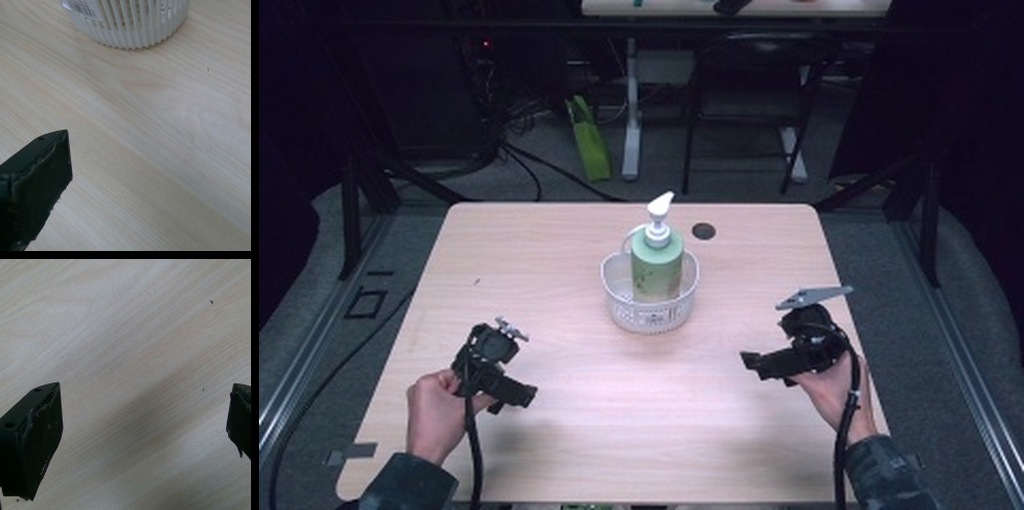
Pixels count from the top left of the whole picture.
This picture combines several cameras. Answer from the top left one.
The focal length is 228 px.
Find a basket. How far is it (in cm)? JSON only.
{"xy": [127, 23], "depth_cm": 22.0}
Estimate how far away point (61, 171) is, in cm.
8.4
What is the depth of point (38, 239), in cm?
19.0
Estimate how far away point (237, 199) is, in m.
0.190
